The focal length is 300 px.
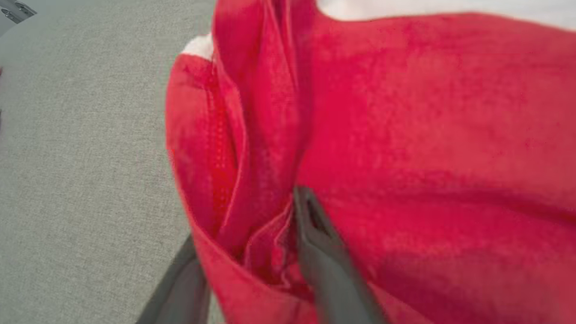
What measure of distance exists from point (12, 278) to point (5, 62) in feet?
1.009

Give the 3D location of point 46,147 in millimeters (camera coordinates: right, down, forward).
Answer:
(-214, -14, 238)

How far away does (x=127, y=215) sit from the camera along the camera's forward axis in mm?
182

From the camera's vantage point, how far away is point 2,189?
244 millimetres

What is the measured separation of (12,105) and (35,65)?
0.173 ft

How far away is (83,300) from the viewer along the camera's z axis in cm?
17.5

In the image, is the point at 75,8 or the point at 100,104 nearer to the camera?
the point at 100,104

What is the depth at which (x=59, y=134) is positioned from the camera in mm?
237

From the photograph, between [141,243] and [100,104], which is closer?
[141,243]

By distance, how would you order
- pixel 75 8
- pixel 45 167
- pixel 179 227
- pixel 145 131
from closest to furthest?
pixel 179 227
pixel 145 131
pixel 45 167
pixel 75 8

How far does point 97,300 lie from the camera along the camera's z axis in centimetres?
17.0

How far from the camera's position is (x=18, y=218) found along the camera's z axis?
22.2cm

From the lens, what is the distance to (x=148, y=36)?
24.3 centimetres

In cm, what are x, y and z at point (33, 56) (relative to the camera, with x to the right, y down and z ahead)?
(-29.8, -12.5, 31.3)

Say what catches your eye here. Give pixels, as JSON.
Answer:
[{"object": "garment", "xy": [438, 108]}]

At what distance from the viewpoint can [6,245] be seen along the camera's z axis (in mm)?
218

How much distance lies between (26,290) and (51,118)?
150 millimetres

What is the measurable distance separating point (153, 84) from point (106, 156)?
65 millimetres
